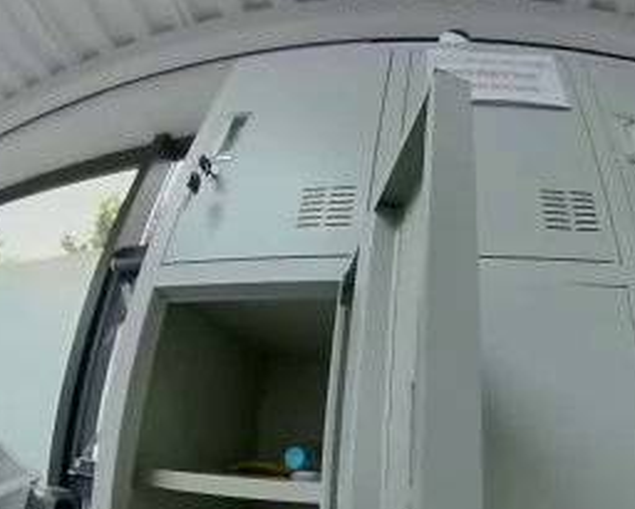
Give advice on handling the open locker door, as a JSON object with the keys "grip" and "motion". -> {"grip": "hold the free edge, away from the hinges", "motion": "swing it slowly around its hinges without forcing it"}
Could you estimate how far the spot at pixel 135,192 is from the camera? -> 1.735 meters from the camera.
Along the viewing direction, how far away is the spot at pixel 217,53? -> About 1.637 meters from the camera.
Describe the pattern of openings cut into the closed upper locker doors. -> Rows of short horizontal slots
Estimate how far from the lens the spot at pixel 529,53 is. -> Around 0.557 meters.
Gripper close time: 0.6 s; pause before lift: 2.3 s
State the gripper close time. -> 0.6 s
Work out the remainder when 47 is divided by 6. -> The remainder is 5, because 6 times 7 is 42 and 47 minus 42 is 5.
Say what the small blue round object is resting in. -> The open locker compartment
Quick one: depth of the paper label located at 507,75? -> I'd say 0.528 meters.
